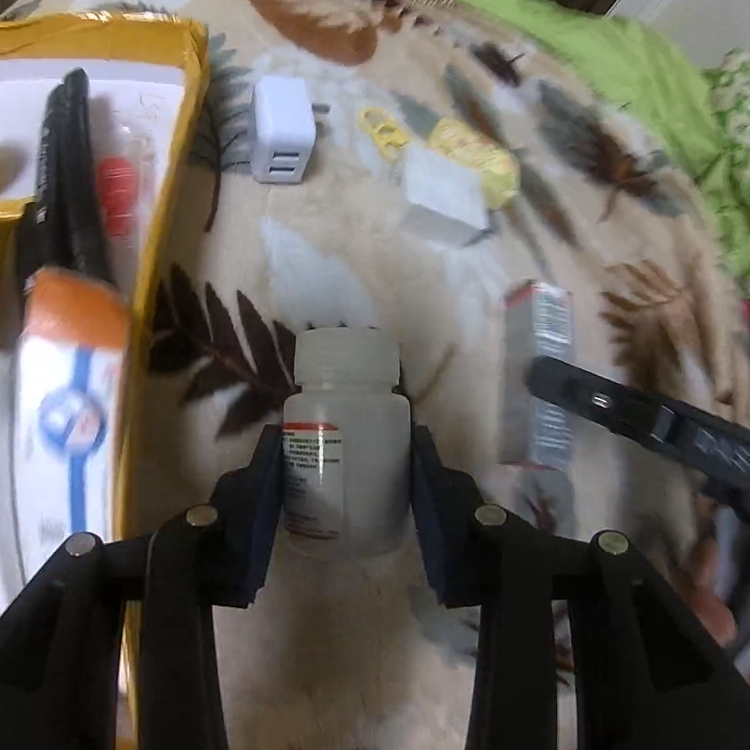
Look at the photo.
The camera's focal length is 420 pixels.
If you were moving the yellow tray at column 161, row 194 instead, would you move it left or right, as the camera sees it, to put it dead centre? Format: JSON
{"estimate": "right"}
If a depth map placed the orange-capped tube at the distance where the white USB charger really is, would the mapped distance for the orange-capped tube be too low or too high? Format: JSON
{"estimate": "too high"}
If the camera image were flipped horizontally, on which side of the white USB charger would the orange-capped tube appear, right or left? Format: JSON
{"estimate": "right"}
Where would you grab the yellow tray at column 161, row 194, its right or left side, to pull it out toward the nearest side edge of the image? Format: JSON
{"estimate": "left"}
